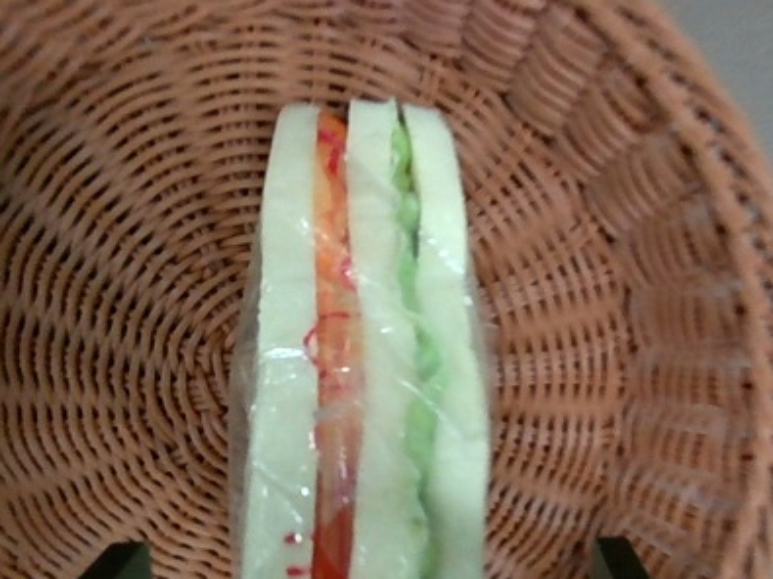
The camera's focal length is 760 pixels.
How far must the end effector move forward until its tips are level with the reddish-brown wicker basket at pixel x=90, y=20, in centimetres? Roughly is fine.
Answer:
6 cm
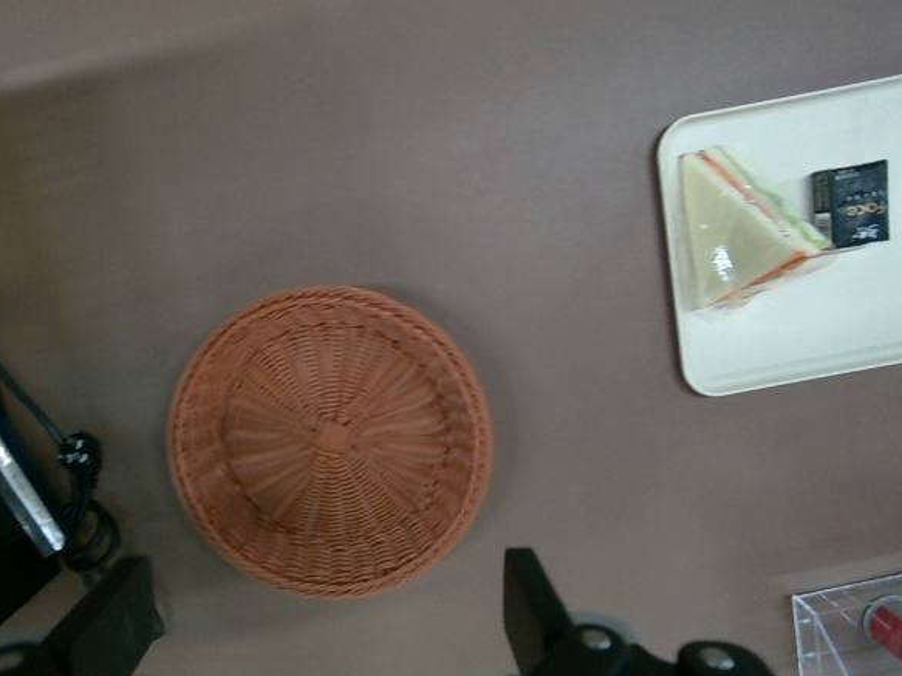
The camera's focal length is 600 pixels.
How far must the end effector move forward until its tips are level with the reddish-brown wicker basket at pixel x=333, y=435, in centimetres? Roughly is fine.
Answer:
41 cm
